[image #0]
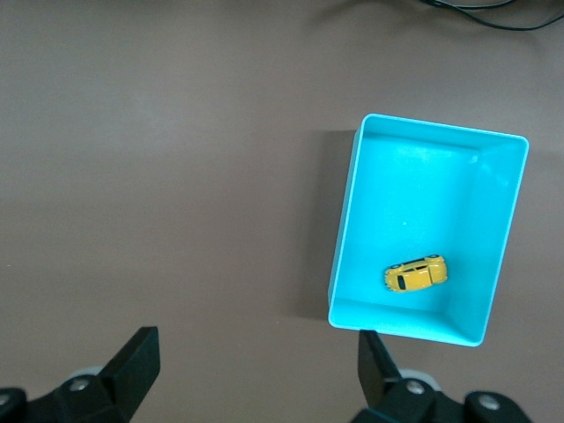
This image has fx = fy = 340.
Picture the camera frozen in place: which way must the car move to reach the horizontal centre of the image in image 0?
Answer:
left
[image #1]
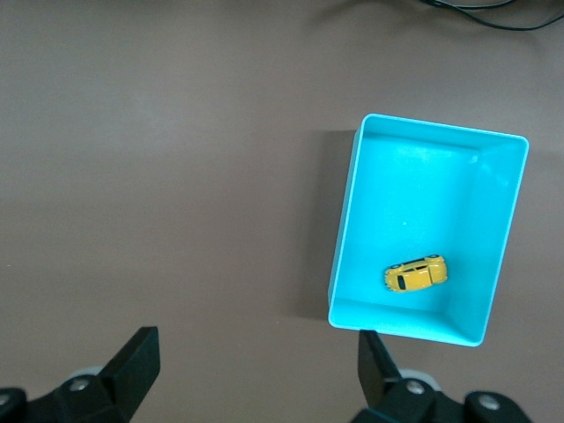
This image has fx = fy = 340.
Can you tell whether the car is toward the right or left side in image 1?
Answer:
right
